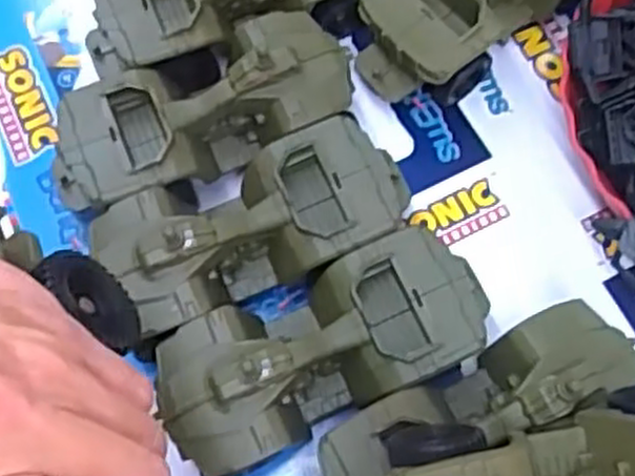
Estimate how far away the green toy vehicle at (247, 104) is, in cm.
50.9
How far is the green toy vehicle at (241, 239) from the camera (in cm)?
48.1
